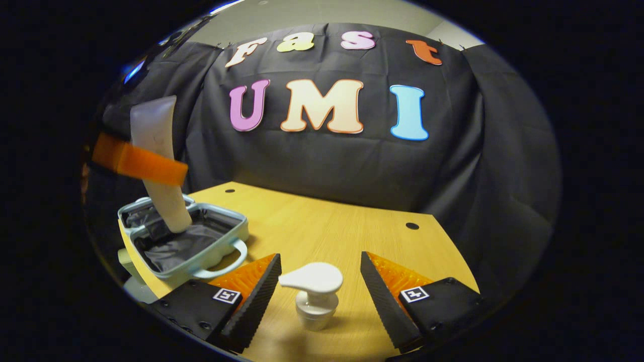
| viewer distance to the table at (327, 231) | 20.5 inches |
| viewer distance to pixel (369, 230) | 21.2 inches |
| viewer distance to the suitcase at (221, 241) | 11.6 inches |
